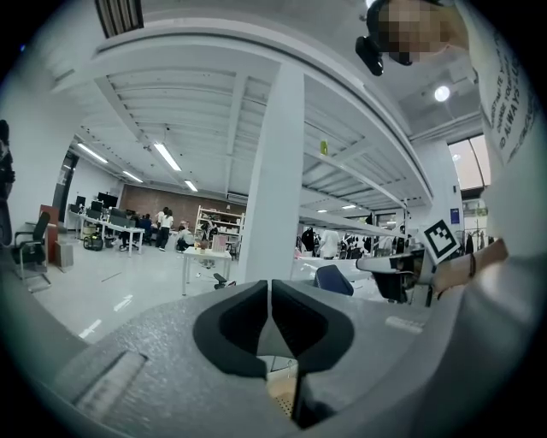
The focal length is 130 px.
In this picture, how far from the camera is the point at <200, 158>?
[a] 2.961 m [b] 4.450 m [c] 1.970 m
a
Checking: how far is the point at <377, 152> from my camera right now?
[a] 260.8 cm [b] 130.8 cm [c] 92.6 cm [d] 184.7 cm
d
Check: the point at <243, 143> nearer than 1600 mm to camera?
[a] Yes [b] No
b
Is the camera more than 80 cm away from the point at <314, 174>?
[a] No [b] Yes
b
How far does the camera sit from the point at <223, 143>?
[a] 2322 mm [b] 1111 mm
a
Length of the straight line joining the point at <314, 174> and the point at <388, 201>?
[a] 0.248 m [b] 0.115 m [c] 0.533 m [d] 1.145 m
d
